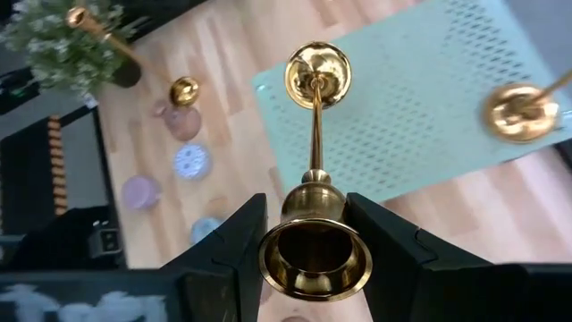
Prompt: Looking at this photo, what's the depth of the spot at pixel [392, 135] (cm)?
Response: around 34.6 centimeters

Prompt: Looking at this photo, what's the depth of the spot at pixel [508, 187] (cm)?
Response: around 42.0 centimeters

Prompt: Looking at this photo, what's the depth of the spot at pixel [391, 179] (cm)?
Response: around 33.5 centimeters

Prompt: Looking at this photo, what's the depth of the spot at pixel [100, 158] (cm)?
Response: around 62.1 centimeters

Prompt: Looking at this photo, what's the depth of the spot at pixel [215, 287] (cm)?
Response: around 4.6 centimeters

